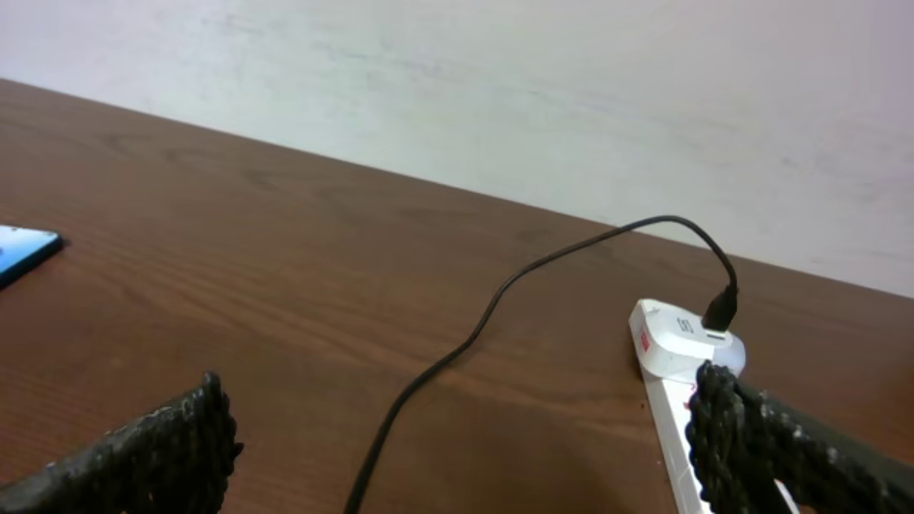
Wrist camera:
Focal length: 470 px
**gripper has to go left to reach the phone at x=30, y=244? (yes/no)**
Yes.

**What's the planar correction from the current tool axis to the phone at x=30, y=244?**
Left by 33.6 centimetres, down by 7.3 centimetres.

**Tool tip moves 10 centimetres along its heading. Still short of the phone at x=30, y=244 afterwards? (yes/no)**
Yes.

